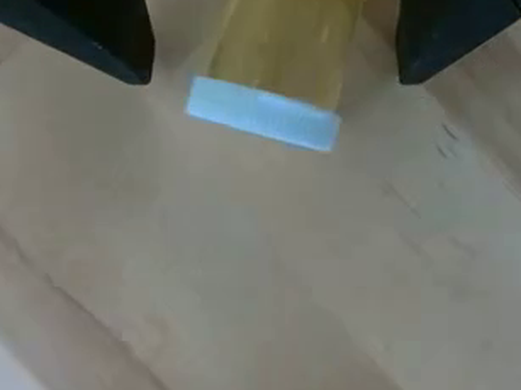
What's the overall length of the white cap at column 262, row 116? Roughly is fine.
3 cm
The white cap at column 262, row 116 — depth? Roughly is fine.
10 cm
